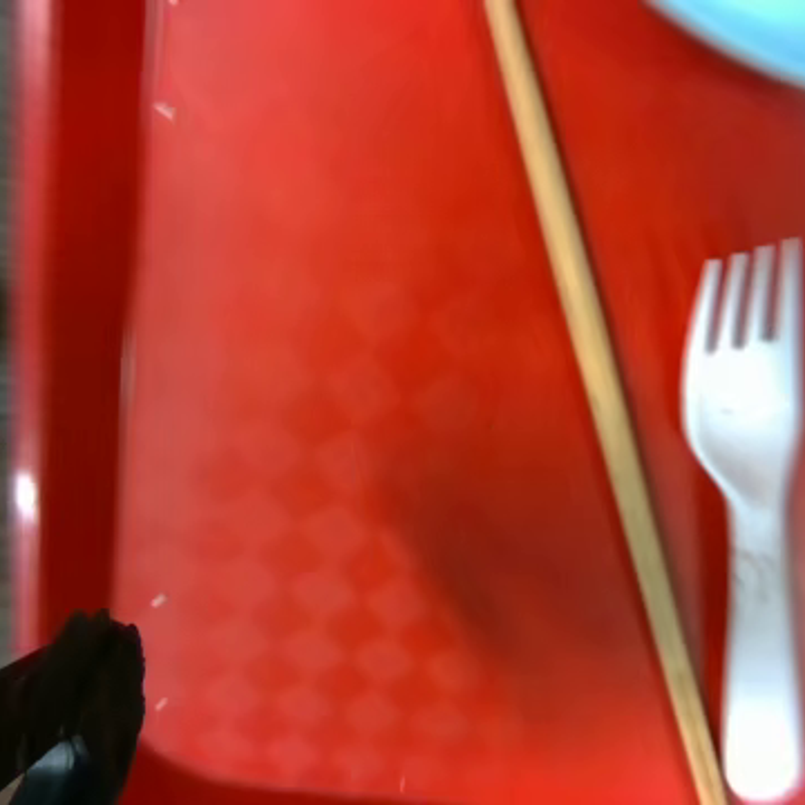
Query: Is this statement true or false: the wooden chopstick at <589, 381> is not to the left of the white fork at <752, 493>?
Result: false
Query: Was the camera aimed too far left to have the white fork at <752, 493> centred?
Result: yes
